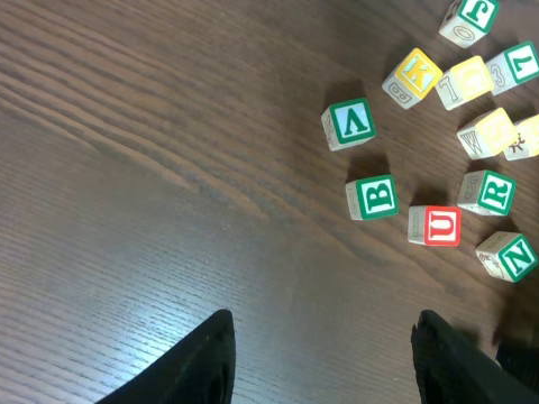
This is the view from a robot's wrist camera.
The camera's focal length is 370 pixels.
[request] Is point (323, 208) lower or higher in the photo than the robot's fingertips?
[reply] Higher
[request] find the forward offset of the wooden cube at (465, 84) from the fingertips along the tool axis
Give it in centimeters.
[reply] 22.8cm
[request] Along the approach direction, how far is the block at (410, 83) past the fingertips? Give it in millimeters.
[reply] 220mm
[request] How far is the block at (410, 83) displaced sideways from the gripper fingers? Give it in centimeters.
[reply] Right by 6.8cm
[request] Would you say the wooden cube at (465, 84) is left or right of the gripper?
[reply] Right
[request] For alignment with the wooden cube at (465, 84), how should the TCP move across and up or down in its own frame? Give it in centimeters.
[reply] Right by 11.3cm, up by 3.0cm
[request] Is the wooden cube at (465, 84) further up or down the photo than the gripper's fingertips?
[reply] Up
